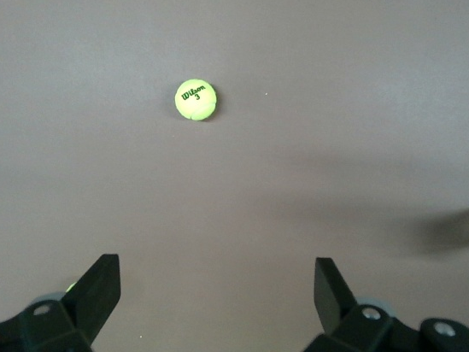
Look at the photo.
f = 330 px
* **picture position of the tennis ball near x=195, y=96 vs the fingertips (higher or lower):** Higher
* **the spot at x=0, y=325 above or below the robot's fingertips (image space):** Below
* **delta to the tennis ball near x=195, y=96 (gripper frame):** Left by 6.0 centimeters, up by 11.7 centimeters, forward by 38.3 centimeters
